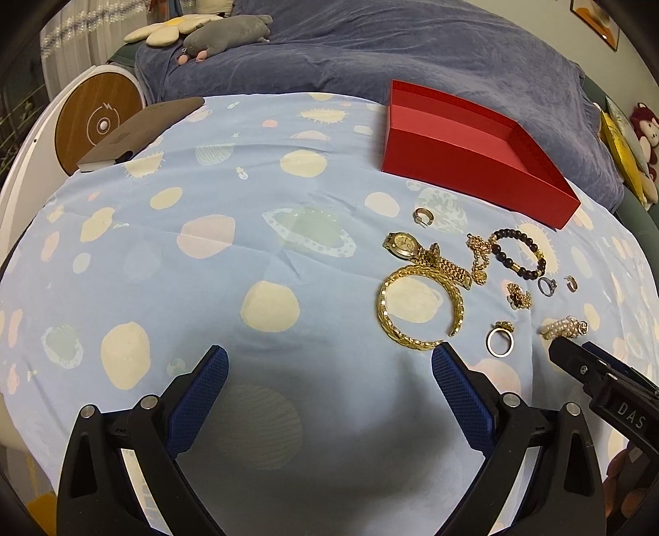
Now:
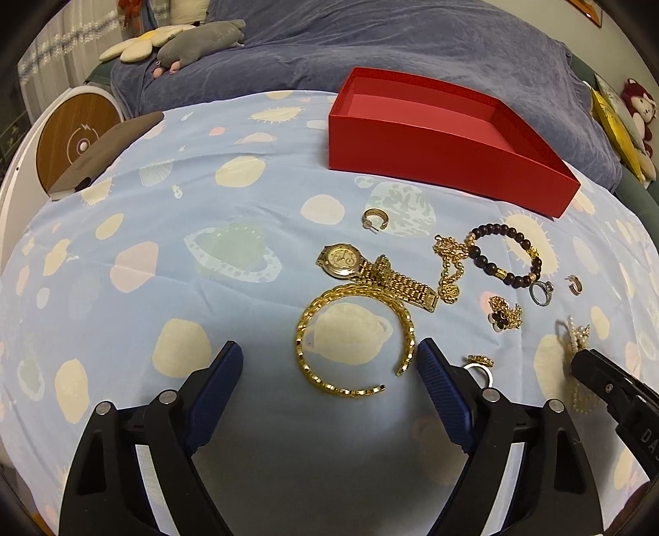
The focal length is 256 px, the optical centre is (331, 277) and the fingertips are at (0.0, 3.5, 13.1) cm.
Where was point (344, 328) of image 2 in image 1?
[408, 296]
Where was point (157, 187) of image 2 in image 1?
[216, 167]
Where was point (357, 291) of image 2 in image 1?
[416, 269]
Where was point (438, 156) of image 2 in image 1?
[471, 172]
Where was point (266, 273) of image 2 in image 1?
[344, 250]
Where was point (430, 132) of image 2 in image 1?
[466, 151]
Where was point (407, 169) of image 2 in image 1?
[444, 178]
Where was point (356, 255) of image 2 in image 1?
[414, 241]
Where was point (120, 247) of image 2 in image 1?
[184, 218]
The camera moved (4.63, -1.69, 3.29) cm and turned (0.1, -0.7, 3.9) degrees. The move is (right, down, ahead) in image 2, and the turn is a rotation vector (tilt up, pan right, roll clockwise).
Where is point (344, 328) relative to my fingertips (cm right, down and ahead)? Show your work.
In image 1: (408, 296)
Lens distortion: small
Without the rotation = (408, 296) rotated by (-0.1, 0.7, -3.9) degrees = (413, 291)
Disparity in x = 413 - 344 = 69 px
Pixels from centre = 413 - 331 = 82 px
Depth = (focal length * move right - pixels from centre * move ahead) / disparity = (256 * 4.63 - 82 * 3.29) / 69 = (1185.28 - 269.78) / 69 = 915.5 / 69 = 13.3 cm
Right of the camera = (x - centre x) * depth / focal length = (344 - 331) * 13.3 / 256 = 0.7 cm
Down from the camera = (y - centre y) * depth / focal length = (328 - 277) * 13.3 / 256 = 2.6 cm
From the fingertips = (right, down, depth) - fingertips = (0.7, 2.6, 13.3) - (0.0, 3.5, 13.1) = (0.7, -0.9, 0.2) cm
Between the fingers? yes
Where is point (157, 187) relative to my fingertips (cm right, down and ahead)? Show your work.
In image 1: (216, 167)
Lens distortion: too large to triangulate
Depth ≈ 18.9 cm
Right of the camera ≈ -16.4 cm
Down from the camera ≈ -8.5 cm
From the fingertips = (right, down, depth) - fingertips = (-16.4, -8.5, 18.9) - (0.0, 3.5, 13.1) = (-16.4, -12.0, 5.8) cm
Between the fingers? no
